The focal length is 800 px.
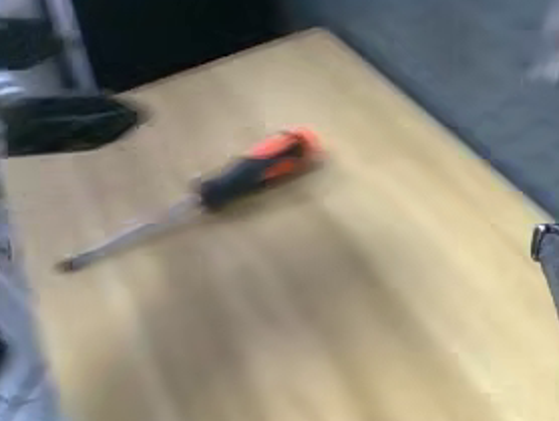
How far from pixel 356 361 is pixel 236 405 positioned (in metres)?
0.063

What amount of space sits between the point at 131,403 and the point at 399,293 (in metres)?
0.149

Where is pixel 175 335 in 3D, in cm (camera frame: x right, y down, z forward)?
(-5.5, 6.6, 41.9)

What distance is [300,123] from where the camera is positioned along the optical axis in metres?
0.551

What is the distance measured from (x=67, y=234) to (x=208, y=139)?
12.1 centimetres

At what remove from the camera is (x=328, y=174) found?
50.5 cm

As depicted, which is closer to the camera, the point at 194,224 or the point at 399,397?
the point at 399,397

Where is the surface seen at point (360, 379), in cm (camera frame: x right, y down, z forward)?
(3.8, 8.1, 38.6)

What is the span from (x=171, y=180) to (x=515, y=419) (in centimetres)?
25.9

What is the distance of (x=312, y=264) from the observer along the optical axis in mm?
447

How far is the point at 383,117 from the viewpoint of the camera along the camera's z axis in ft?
1.792

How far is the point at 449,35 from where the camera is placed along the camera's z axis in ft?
1.567

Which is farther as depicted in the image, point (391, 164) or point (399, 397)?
point (391, 164)

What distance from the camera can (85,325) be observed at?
1.413ft

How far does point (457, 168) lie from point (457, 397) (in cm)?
16.8

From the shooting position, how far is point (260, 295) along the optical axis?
43.4 centimetres

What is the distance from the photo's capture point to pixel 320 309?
0.422 metres

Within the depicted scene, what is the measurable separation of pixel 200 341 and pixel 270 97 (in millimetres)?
228

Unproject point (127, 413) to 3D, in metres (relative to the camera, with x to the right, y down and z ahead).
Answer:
(-0.074, 0.099, 0.383)

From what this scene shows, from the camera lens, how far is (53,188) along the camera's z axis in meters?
0.530

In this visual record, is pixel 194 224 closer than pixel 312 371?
No
